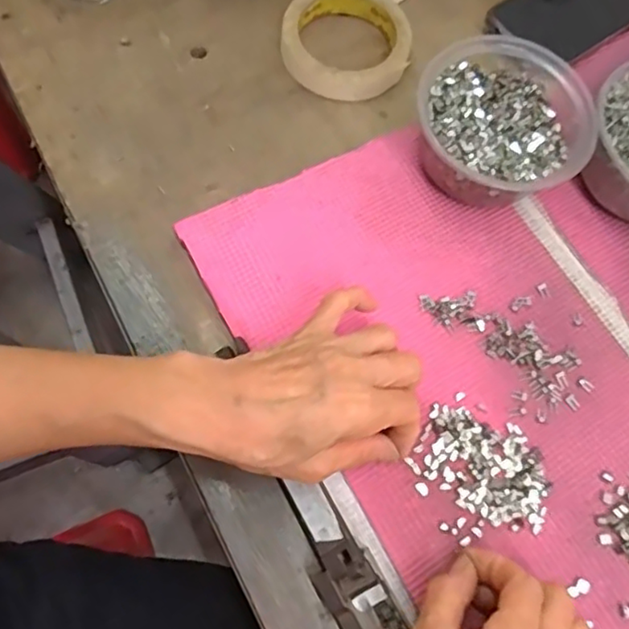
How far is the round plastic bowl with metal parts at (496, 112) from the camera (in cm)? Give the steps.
Edges: (417, 122), (597, 122)
Actual span ~ 12.4 cm
Apparent span = 597 - 417 = 180 px
Focal length ~ 630 px
Distance from the camera = focal length * actual span / apparent span = 630 * 12.4 / 180 = 43.4 cm
